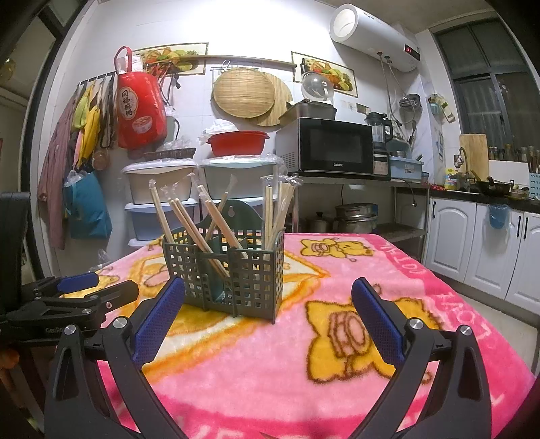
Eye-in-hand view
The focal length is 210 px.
Of point <234, 385> and point <320, 227>, which is a longer way from the camera?
Answer: point <320, 227>
How much farther into the scene does point <191, 134> lie than point <275, 250>, in centimeters? Digits only.
Answer: 81.5
Which is further off, point <222, 77> or point <198, 272>?
Answer: point <222, 77>
What's the camera depth reading for point <215, 176>, in centimeters? Digits only.
Answer: 82.5
Using depth, how far is point <222, 77> from point <275, 250>, in centimeters? Digits only.
Answer: 123.5
